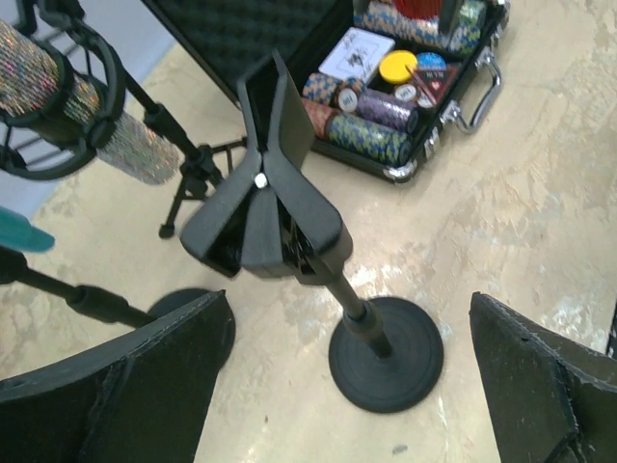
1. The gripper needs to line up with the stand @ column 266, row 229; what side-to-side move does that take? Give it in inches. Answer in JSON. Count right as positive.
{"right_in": -1.0}
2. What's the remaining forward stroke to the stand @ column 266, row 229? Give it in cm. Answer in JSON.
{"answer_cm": 0.6}
